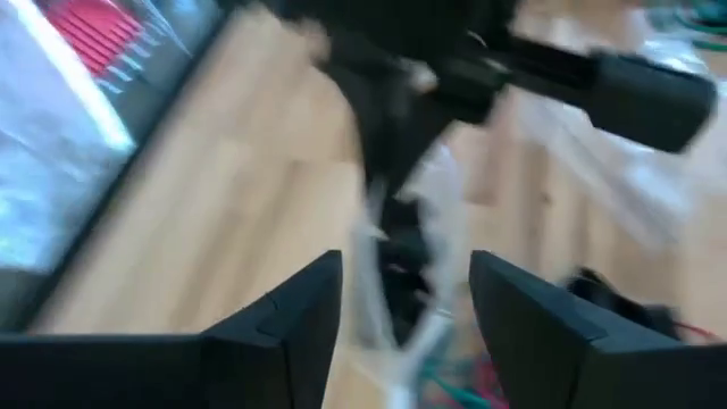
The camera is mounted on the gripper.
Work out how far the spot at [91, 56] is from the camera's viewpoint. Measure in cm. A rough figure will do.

around 132 centimeters

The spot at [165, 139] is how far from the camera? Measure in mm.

around 455 millimeters

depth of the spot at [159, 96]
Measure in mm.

around 472 millimeters

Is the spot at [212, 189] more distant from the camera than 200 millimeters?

yep

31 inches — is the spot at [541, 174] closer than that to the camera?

yep

